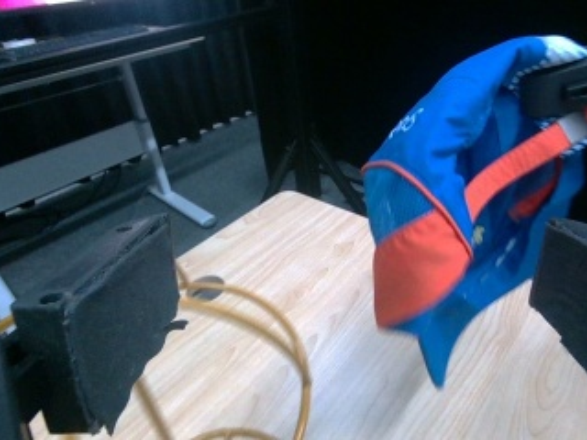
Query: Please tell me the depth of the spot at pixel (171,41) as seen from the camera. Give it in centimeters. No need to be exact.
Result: 117 cm
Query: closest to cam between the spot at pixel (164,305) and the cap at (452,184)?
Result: the spot at pixel (164,305)
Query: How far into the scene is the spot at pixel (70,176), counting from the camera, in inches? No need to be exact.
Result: 65 in
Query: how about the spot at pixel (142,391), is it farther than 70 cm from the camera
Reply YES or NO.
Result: NO
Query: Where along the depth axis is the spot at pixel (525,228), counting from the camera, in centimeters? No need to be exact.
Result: 22 cm
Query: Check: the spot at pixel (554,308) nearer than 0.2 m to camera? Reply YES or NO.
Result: YES
